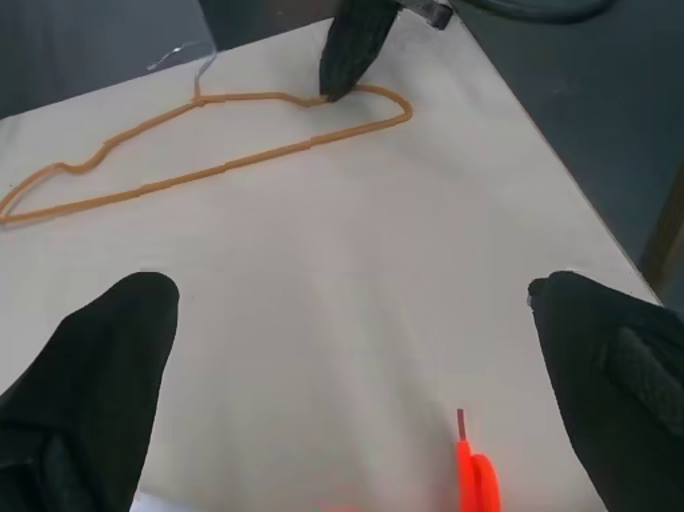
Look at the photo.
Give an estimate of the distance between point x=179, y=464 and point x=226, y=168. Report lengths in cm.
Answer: about 18.6 centimetres
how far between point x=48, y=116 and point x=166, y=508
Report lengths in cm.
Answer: about 36.1 centimetres
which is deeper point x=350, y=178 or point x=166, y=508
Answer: point x=350, y=178
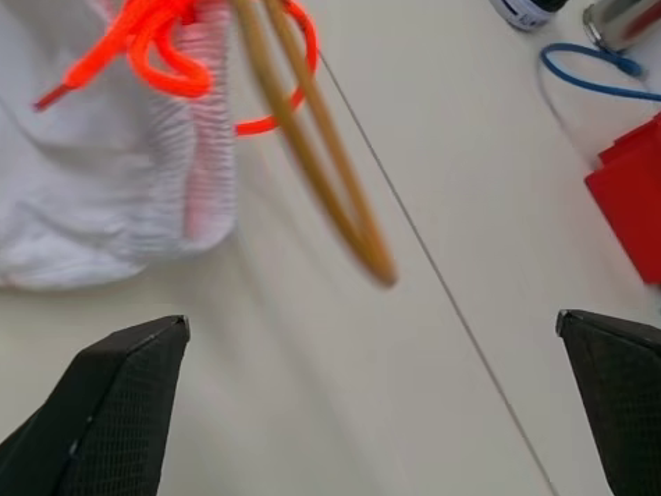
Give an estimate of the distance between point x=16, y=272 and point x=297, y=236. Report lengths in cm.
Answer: about 12.0 centimetres
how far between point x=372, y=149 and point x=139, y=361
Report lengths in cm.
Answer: about 25.0 centimetres
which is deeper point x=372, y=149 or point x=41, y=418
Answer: point x=372, y=149
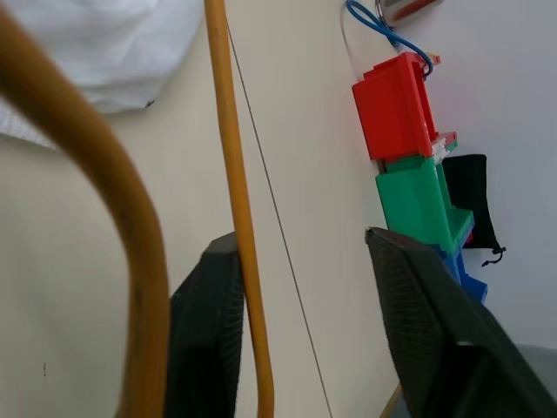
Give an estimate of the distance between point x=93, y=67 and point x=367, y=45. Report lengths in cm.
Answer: about 44.2 centimetres
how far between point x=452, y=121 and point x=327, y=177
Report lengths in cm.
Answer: about 33.5 centimetres
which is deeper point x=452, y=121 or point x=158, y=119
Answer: point x=452, y=121
